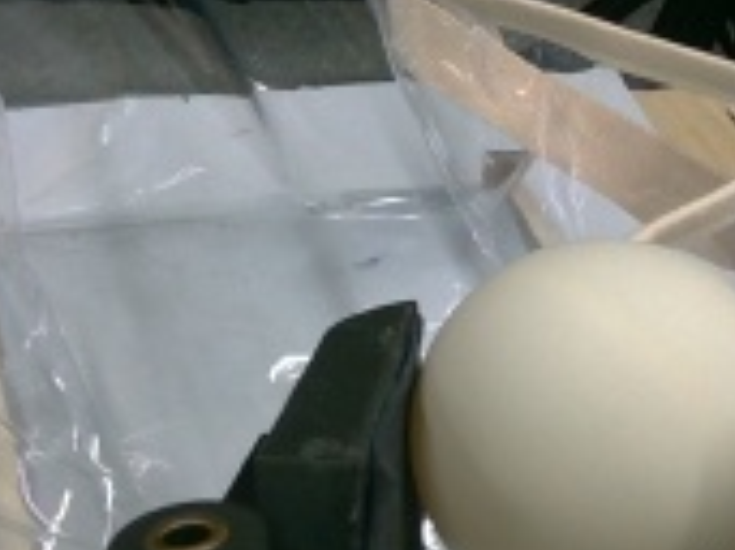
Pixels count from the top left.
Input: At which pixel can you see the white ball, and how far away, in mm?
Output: x=603, y=436, 79 millimeters
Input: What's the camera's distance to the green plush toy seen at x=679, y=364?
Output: I can't answer that: there isn't a green plush toy in the photo.
